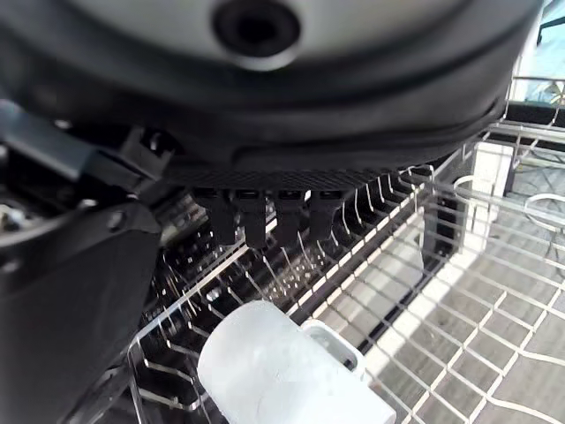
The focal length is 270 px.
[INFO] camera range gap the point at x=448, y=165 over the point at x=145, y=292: 0.263 meters
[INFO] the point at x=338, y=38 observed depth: 0.045 meters
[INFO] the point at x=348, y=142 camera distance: 0.062 meters
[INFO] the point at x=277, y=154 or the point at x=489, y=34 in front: The point at x=489, y=34
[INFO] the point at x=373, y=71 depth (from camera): 0.048 meters
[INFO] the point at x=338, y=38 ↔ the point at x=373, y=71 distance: 0.009 meters
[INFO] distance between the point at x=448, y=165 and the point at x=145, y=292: 0.376 meters
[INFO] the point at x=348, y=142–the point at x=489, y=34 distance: 0.030 meters
